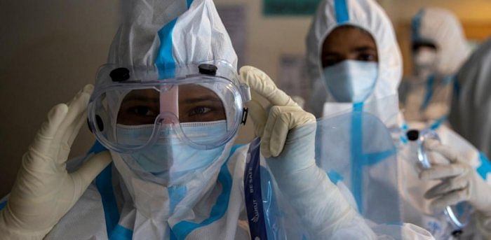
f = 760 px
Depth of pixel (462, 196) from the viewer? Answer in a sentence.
It's 101.8 cm away.
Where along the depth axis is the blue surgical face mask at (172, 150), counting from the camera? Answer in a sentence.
That's 81.6 cm.
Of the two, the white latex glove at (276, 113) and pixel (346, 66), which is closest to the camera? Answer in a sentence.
It looks like the white latex glove at (276, 113) is nearer.
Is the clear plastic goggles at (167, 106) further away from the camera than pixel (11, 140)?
No.
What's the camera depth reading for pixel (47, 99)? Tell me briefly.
Looks like 92.2 cm.
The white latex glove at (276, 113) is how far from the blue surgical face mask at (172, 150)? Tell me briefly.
approx 12.1 cm
